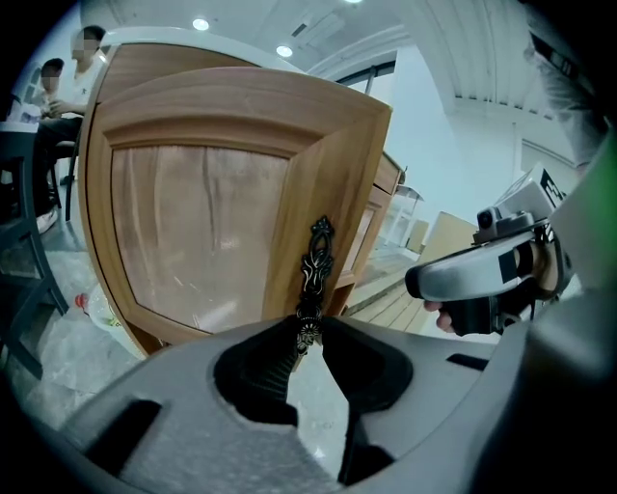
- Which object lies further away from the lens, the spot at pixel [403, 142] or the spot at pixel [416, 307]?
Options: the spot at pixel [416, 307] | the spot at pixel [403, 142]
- the spot at pixel [403, 142]
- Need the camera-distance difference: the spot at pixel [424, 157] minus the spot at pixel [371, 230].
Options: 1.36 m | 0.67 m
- 1.36 m
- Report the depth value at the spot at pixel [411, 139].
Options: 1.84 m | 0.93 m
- 1.84 m
